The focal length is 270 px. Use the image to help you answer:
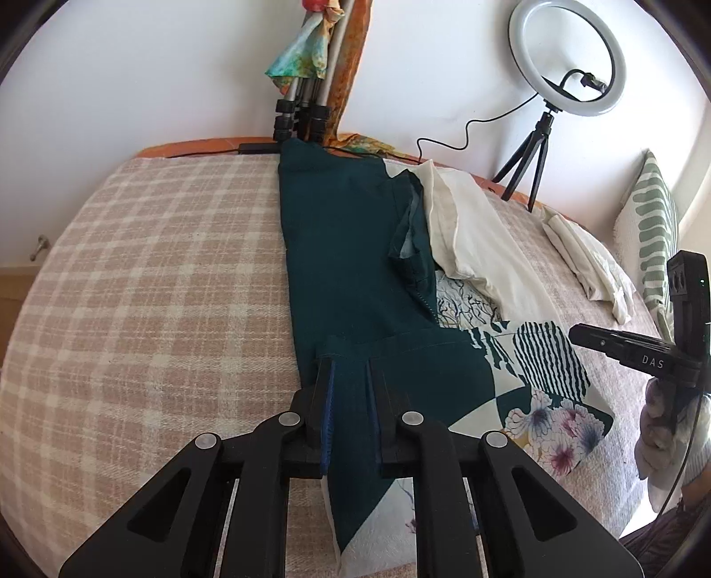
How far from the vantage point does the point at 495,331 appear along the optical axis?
7.89 inches

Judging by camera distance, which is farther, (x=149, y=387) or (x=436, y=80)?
(x=436, y=80)

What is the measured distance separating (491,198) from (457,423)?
1.308ft

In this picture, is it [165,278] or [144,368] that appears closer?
[144,368]

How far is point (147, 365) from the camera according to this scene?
131mm

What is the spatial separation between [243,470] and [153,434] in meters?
0.104

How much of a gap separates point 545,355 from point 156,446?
0.980 feet

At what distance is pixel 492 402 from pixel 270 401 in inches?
5.37

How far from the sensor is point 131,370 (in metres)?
0.125

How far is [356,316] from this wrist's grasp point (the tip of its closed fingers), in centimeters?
5.1

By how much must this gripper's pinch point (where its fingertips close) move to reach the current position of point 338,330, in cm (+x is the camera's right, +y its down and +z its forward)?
(-0.7, -1.3, 3.8)

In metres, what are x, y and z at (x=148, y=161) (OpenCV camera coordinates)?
(-0.289, -0.191, 0.274)

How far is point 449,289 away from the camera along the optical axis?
225 millimetres

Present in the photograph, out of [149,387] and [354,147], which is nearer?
[149,387]

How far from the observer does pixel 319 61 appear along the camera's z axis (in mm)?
245

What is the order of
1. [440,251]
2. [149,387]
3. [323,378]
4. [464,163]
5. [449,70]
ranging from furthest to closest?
[464,163] > [449,70] > [440,251] > [149,387] > [323,378]

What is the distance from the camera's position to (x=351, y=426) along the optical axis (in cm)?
12.0

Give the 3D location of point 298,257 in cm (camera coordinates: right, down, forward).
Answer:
(-3.8, -2.8, 19.9)

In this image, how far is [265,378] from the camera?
0.148 m

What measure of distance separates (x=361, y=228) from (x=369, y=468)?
0.635 ft

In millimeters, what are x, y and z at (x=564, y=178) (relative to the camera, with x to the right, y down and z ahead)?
(545, -297, 486)

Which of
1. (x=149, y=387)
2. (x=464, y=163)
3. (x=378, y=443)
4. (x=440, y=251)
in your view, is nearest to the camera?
(x=378, y=443)

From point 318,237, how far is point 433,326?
0.114 meters

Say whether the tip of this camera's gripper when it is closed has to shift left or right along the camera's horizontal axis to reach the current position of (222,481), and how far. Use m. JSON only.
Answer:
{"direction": "left", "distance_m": 0.035}

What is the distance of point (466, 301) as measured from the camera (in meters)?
0.221

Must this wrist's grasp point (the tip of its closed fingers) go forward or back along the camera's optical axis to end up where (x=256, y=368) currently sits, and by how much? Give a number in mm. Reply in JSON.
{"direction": "forward", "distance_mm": 20}

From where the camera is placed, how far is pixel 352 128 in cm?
39.2
